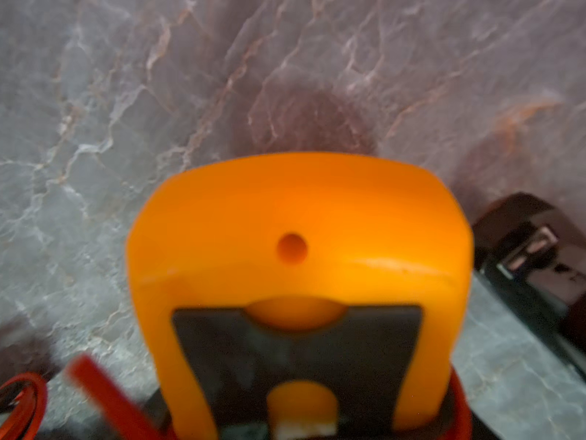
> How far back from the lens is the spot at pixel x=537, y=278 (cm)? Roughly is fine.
about 6 centimeters
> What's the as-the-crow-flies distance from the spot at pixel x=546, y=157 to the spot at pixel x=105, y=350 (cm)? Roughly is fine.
about 18 centimeters
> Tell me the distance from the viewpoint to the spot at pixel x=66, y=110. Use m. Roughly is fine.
about 0.08 meters
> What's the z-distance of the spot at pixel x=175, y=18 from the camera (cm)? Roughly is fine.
about 7 centimeters
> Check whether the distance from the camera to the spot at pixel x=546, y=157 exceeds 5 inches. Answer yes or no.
no
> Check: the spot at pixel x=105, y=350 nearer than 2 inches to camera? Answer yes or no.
no
